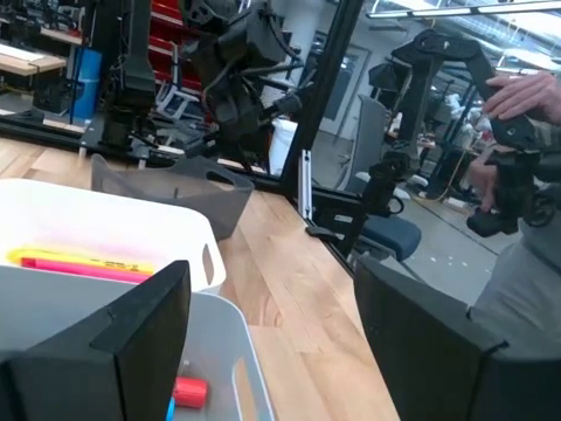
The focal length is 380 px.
**How far must you still advance to be level with the yellow marker at (21, 253), in cm? Round it.**
Ignoring sideways offset, the yellow marker at (21, 253) is ahead of the fingertips along the tool axis by 23 cm.

**Camera view: the yellow marker at (21, 253) left or right of the gripper?**
The side of the gripper that the yellow marker at (21, 253) is on is the left.

